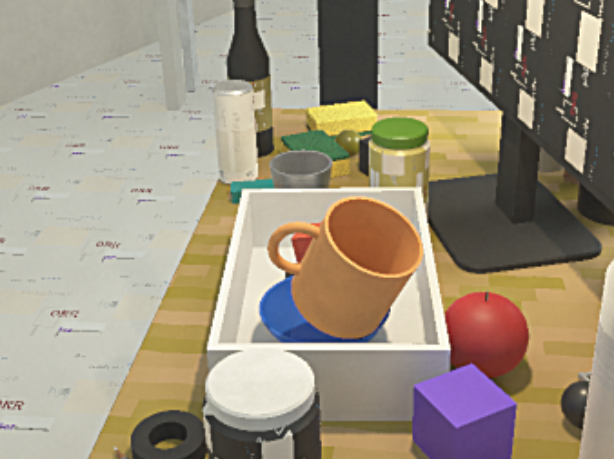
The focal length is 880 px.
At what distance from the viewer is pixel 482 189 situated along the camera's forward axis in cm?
111.5

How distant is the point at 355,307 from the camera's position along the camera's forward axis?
754 mm

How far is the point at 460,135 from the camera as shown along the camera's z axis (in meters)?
1.296

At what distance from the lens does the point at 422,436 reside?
71.8 cm

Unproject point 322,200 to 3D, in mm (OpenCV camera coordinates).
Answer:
(17, -33, 984)

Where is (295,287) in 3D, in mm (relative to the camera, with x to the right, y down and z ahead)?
(-11, 52, 794)

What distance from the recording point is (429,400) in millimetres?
693

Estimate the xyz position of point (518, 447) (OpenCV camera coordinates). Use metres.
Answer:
(0.173, 0.178, 0.726)

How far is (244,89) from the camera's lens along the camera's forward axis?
3.638ft

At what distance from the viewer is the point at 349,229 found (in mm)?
811

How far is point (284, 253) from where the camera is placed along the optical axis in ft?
3.295

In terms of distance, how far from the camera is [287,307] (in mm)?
880
